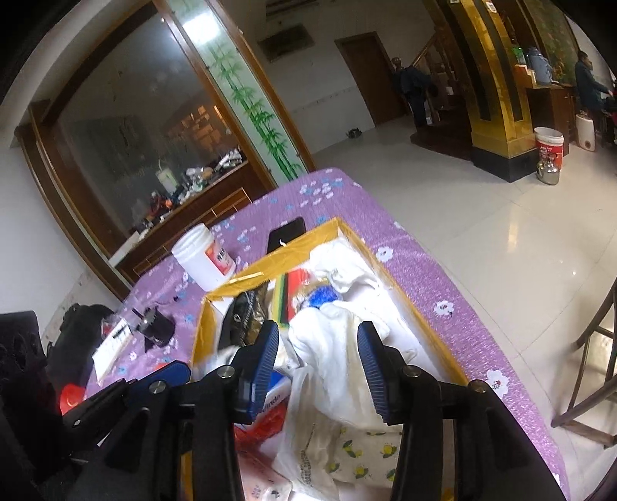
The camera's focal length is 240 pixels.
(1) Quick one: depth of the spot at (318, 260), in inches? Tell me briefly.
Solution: The camera sees the spot at (318, 260) at a depth of 11.3 inches.
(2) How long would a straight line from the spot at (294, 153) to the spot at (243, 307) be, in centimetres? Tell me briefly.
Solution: The 3D distance between the spot at (294, 153) and the spot at (243, 307) comes to 122.6 centimetres.
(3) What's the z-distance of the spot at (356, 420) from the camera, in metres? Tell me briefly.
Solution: The range from the camera to the spot at (356, 420) is 0.111 metres.
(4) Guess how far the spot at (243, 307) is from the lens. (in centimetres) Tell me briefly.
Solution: In camera coordinates, the spot at (243, 307) has a depth of 27.6 centimetres.
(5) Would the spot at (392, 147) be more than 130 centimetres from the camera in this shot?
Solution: Yes
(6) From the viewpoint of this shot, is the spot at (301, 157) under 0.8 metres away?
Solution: No
